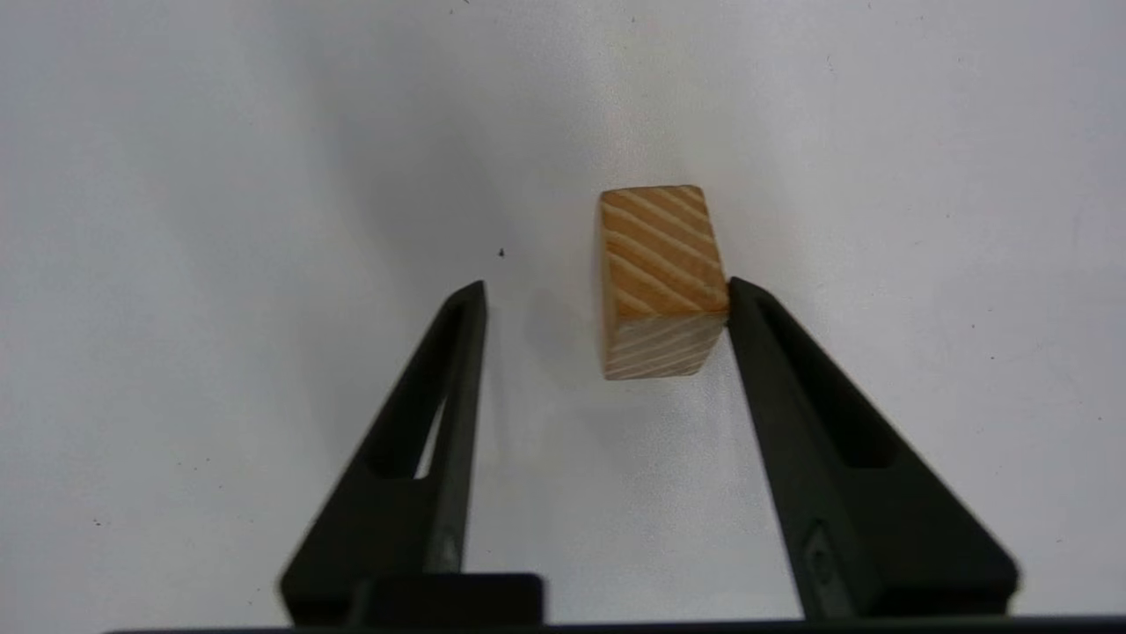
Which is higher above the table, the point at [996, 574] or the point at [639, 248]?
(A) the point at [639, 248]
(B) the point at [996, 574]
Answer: (B) the point at [996, 574]
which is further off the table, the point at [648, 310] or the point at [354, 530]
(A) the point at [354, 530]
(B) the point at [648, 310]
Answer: (A) the point at [354, 530]
